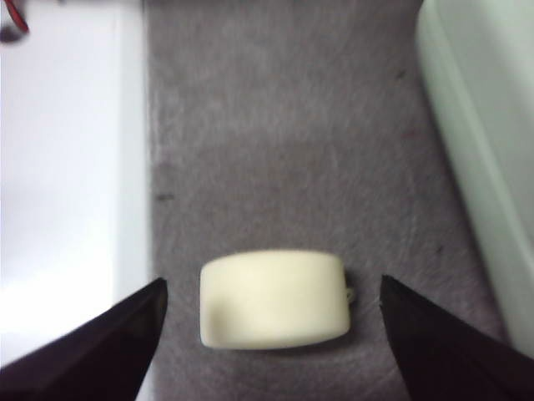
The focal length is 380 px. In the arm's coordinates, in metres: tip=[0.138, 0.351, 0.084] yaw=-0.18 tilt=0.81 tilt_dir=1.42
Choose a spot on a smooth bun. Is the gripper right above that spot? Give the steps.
Smooth bun: pixel (274, 299)
Where the gripper would land: (276, 301)
Gap right in the image: about -0.001 m
Gap up in the image: about 0.001 m
Image right, in the arm's axes = (cos(yaw), sin(yaw)) = (cos(-0.18), sin(-0.18)) = (0.984, -0.179)
Image up, in the arm's axes = (-sin(yaw), cos(yaw)) = (0.179, 0.984)
Move = gap right * image right + gap up * image up = -0.001 * (0.984, -0.179) + 0.001 * (0.179, 0.984) = (-0.001, 0.001) m
New position = tip + move = (0.138, 0.351) + (-0.001, 0.001) = (0.137, 0.352) m
Length of the move = sqrt((-0.001)^2 + 0.001^2) = 0.001 m
Lined up (within 0.02 m)? 0.001 < 0.02, so yes
